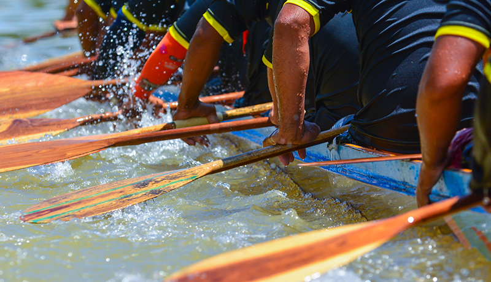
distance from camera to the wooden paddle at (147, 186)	164 centimetres
